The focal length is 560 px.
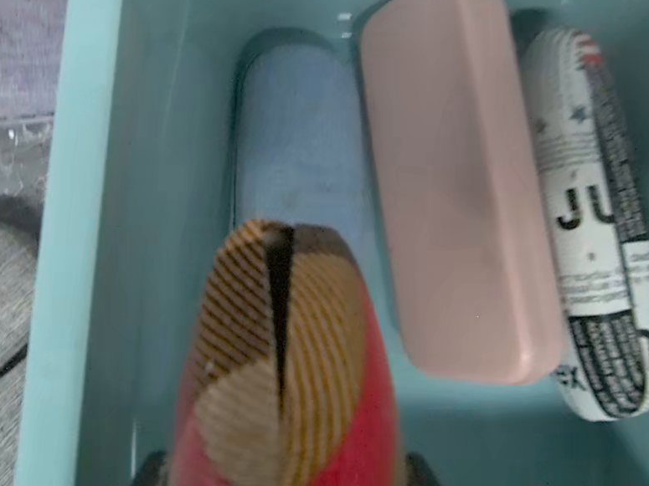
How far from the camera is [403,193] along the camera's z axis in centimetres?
24.9

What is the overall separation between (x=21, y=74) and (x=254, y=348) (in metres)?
0.227

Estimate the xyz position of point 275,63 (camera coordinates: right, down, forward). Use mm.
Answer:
(-24, -79, 255)

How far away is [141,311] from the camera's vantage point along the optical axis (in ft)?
0.489

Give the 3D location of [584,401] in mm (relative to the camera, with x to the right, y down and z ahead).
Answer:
(106, 59, 250)

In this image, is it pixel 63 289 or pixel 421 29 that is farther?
pixel 421 29

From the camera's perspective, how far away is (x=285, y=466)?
0.069 m

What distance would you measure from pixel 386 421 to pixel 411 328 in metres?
0.178

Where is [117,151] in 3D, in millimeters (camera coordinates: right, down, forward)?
(-47, -19, 123)

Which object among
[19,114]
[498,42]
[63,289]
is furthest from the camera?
[19,114]

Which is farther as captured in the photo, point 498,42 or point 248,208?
point 248,208

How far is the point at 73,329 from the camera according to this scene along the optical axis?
11.3cm

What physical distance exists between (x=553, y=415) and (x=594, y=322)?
0.073 m

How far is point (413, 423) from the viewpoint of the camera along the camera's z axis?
0.942 feet

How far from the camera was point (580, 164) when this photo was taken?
0.761 ft

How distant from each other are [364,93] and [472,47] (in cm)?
6.6

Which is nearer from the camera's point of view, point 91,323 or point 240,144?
point 91,323

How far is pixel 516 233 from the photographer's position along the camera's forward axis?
0.713ft

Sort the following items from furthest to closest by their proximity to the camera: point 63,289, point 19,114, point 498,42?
point 19,114 → point 498,42 → point 63,289

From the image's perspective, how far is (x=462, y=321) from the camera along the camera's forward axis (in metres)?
0.235

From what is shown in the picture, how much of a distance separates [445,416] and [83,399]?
0.208 m

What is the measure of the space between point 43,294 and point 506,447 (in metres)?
0.240

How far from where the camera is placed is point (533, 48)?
0.811 ft
